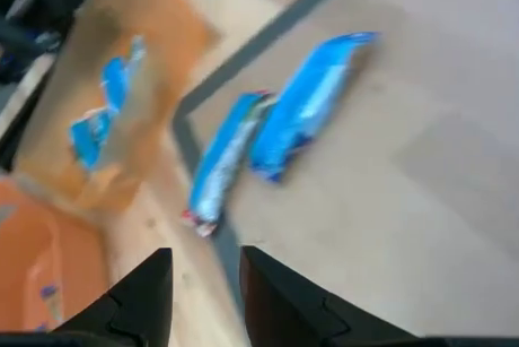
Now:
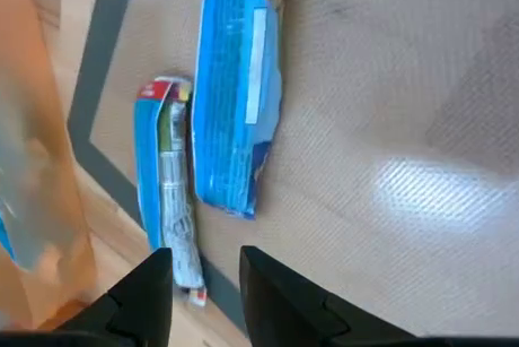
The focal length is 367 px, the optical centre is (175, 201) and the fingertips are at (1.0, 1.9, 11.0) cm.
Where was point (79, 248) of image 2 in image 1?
[130, 182]
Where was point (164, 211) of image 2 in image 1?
[222, 157]
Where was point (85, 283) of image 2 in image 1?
[117, 206]
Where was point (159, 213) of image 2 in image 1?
[218, 157]
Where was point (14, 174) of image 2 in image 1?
[122, 118]
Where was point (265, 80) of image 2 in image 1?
[325, 99]
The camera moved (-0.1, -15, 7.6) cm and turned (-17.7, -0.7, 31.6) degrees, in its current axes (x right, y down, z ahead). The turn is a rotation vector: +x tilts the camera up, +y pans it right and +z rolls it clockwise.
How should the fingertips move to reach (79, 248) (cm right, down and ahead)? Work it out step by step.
In image 1: (130, 182)
Lens distortion: small
Without the rotation = (130, 182) rotated by (17.7, 0.7, -31.6) degrees = (97, 96)
Disparity in y = 96 - 248 = -152 px
Pixels from centre = 96 - 201 = -105 px
Depth = (focal length * move down - pixels from centre * move ahead) / disparity = (367 * (-15) - (-105) * 7.6) / (-152) = (-5505 - (-798)) / (-152) = -4707 / (-152) = 31.0 cm
Right of the camera = (x - centre x) * depth / focal length = (79 - 175) * 31.0 / 367 = -8.1 cm
Down from the camera = (y - centre y) * depth / focal length = (248 - 201) * 31.0 / 367 = 4.0 cm
From the fingertips = (right, down, depth) - fingertips = (-8.1, 4.0, 31.0) - (1.0, 1.9, 11.0) = (-9.1, 2.1, 20.0) cm
Would the fingertips close on that exact spot? no
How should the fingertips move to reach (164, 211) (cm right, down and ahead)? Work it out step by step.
In image 1: (222, 157)
Lens distortion: small
Without the rotation = (222, 157) rotated by (17.7, 0.7, -31.6) degrees = (165, 17)
Disparity in y = 17 - 211 = -194 px
Pixels from centre = 17 - 201 = -184 px
Depth = (focal length * move down - pixels from centre * move ahead) / disparity = (367 * (-15) - (-184) * 7.6) / (-194) = (-5505 - (-1398.4)) / (-194) = -4106.6 / (-194) = 21.2 cm
Right of the camera = (x - centre x) * depth / focal length = (164 - 175) * 21.2 / 367 = -0.6 cm
Down from the camera = (y - centre y) * depth / focal length = (211 - 201) * 21.2 / 367 = 0.6 cm
From the fingertips = (right, down, depth) - fingertips = (-0.6, 0.6, 21.2) - (1.0, 1.9, 11.0) = (-1.6, -1.3, 10.2) cm
Would the fingertips close on that exact spot? no
